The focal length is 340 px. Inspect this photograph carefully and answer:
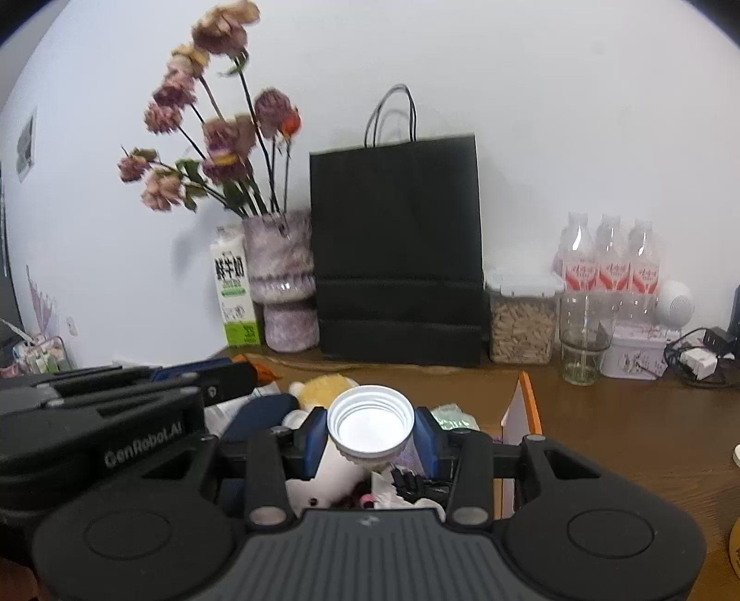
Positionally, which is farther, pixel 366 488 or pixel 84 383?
pixel 366 488

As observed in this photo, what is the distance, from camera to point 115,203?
2.501ft

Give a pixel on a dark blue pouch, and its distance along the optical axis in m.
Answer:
(264,414), 0.283 m

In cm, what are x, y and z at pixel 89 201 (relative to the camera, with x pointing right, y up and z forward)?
(-95.2, 44.8, 80.2)

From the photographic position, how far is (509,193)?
0.486 metres

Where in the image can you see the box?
[527, 407]

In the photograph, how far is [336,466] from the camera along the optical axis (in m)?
0.249

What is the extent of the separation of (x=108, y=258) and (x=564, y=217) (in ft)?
4.006

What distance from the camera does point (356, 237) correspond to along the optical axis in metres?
0.483

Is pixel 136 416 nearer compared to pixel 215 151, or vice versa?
pixel 136 416

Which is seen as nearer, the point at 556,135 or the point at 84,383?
the point at 84,383

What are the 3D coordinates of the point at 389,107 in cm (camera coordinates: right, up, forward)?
(3.1, 38.3, 48.9)

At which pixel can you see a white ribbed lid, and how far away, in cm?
(371, 423), 13.9 cm

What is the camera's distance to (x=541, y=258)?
0.508m

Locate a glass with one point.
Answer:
(584, 342)

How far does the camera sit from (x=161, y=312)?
2.749 feet

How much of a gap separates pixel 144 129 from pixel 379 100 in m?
0.654

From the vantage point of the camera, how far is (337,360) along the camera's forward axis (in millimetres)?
550

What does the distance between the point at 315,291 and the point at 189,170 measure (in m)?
0.318

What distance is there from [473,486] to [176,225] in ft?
2.856

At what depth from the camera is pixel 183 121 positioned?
0.599m
